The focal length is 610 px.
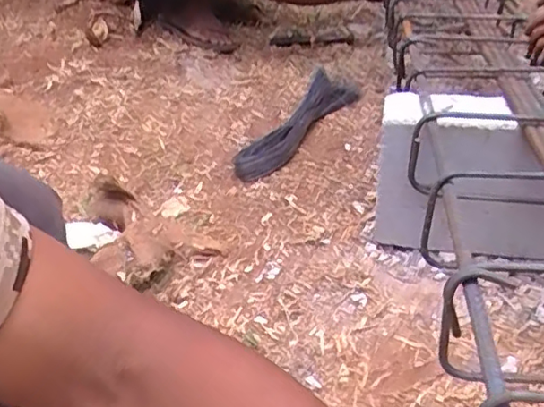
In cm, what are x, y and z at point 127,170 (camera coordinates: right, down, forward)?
(-25.5, -5.9, 108.0)

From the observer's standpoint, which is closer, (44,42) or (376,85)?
(376,85)

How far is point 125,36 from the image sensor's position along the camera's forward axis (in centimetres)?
162.9

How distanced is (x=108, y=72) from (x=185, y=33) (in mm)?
313

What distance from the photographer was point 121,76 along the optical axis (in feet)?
4.51

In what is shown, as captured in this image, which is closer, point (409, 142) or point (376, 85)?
point (409, 142)

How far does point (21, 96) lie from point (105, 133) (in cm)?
25.8

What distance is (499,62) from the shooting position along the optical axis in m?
1.01

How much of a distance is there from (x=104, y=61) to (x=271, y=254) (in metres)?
0.82

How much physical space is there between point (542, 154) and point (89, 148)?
2.555ft

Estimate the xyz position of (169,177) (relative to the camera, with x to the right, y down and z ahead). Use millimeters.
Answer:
(-180, -46, 1076)

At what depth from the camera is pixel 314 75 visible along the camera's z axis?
4.735 feet

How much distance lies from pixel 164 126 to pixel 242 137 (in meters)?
0.16

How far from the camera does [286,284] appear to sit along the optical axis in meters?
0.83

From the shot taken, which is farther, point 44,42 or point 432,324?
point 44,42

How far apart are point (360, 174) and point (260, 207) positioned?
20.2cm

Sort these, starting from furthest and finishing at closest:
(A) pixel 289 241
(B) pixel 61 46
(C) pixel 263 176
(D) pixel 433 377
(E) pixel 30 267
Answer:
(B) pixel 61 46
(C) pixel 263 176
(A) pixel 289 241
(D) pixel 433 377
(E) pixel 30 267

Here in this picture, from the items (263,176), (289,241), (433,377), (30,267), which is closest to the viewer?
(30,267)

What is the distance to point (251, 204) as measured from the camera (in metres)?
1.00

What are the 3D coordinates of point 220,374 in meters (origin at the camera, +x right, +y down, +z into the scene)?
(-0.021, 0.069, 0.246)

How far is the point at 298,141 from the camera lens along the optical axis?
3.762ft

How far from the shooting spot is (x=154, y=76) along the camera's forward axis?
55.30 inches

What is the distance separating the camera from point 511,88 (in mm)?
856
